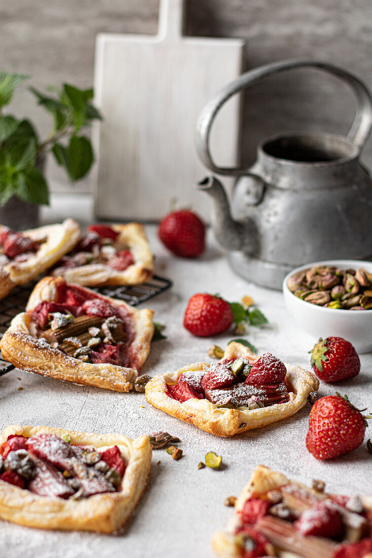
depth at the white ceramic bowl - 0.575 m
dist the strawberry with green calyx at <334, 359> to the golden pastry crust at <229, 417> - 0.089 m
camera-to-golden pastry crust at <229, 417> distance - 0.504 m
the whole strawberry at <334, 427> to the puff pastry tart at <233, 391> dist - 0.068 m
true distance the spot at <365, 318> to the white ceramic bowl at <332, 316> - 0.022 m
